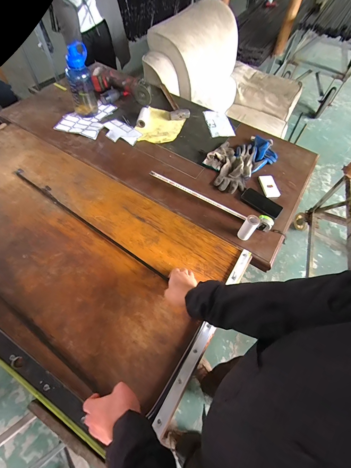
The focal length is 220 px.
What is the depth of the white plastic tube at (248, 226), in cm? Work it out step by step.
Edge pixels: (256, 216), (240, 239)
Physical span ≈ 9.6 cm
Span in pixels = √((256 − 240)² + (239 − 216)²) = 28 px
Distance = focal length × physical span / span in pixels = 220 × 9.6 / 28 = 75.4 cm
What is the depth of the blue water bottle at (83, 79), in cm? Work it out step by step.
Edge pixels: (72, 43), (87, 116)
Physical span ≈ 33.6 cm
Span in pixels = √((87 − 72)² + (116 − 43)²) = 75 px
Distance = focal length × physical span / span in pixels = 220 × 33.6 / 75 = 98.6 cm
